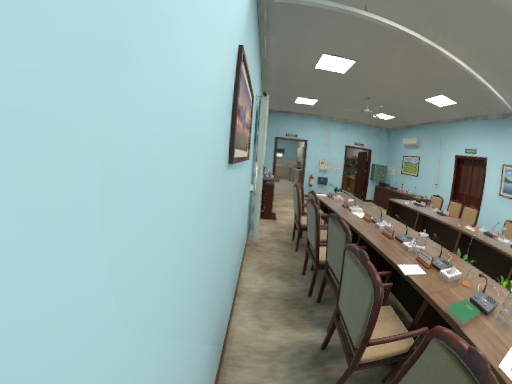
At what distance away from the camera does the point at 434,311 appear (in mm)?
774

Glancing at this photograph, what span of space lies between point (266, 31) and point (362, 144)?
6.461 metres

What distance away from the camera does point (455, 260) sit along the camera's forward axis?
3.524 feet

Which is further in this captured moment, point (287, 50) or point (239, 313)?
point (287, 50)

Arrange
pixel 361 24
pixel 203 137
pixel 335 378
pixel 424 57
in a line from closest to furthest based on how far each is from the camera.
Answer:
pixel 203 137, pixel 335 378, pixel 361 24, pixel 424 57

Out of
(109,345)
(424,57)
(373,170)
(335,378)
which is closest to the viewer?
(109,345)

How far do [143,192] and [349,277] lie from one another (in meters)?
1.033

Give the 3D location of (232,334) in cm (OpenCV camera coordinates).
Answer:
(-19.8, 119.8, 136.5)

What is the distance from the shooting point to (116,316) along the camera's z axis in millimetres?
194

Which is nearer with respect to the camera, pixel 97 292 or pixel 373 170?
pixel 97 292

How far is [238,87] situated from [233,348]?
1798 mm

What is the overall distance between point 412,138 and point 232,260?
6.982m

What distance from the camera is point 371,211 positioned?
2773mm

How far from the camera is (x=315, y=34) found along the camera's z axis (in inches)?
78.30

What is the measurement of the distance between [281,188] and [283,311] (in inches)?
302.65

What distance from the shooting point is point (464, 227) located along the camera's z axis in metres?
1.911

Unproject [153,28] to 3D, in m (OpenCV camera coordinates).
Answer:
(-0.163, -0.261, 0.210)

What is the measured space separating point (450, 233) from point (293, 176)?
9130mm

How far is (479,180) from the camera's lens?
8.574 feet

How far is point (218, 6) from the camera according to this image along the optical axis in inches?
17.93

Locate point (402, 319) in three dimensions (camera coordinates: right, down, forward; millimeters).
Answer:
(1522, 1324, 1359)

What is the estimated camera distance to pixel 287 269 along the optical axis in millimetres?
2489

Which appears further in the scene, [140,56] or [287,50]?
[287,50]
